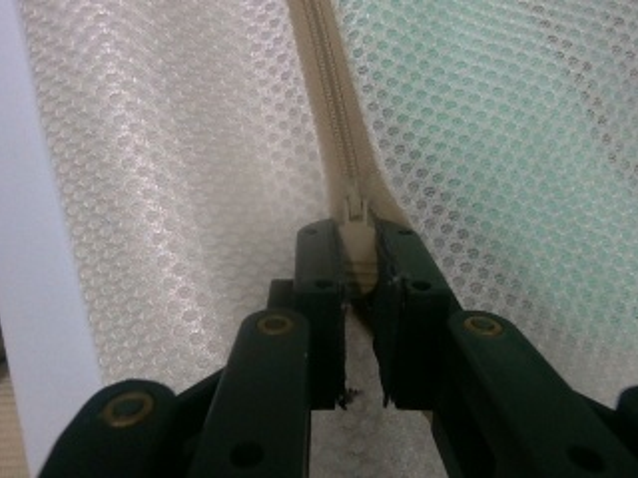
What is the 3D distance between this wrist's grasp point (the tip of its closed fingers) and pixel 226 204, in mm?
38

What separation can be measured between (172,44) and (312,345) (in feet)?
0.335

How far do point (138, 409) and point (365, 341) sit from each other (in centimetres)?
5.2

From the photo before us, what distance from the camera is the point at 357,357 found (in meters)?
0.096

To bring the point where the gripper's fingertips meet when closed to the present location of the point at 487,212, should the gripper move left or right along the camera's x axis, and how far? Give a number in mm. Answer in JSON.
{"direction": "right", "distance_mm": 43}

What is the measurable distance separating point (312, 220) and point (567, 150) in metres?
0.087

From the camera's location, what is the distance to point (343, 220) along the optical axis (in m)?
0.101

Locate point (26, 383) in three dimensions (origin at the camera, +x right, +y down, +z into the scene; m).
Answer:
(-0.076, 0.037, 0.110)

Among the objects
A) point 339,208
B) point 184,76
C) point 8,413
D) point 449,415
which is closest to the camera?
point 449,415

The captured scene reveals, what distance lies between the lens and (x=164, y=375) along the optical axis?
11.2cm

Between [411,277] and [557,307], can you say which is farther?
[557,307]

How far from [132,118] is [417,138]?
0.083 metres

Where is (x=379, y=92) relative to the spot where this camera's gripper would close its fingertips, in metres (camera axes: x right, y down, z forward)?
(0.010, -0.045, 0.003)

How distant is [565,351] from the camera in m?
0.127

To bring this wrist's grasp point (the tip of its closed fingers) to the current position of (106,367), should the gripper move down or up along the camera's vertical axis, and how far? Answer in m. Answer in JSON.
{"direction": "down", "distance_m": 0.027}

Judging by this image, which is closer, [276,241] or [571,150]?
[276,241]

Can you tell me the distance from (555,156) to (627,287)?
0.045 m

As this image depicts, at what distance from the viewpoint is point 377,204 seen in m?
0.106

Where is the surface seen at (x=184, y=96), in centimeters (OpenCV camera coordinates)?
(-4.0, -4.2, 12.6)

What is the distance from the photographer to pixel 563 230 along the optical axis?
0.131 meters

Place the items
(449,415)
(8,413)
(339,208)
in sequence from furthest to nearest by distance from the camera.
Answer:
(8,413) > (339,208) > (449,415)

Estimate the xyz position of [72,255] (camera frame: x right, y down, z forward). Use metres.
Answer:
(-0.067, 0.005, 0.116)

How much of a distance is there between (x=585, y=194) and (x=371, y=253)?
0.270ft

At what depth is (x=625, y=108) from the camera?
13.7 cm

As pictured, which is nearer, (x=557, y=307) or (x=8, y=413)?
(x=557, y=307)

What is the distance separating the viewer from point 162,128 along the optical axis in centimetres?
12.3

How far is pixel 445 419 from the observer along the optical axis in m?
0.073
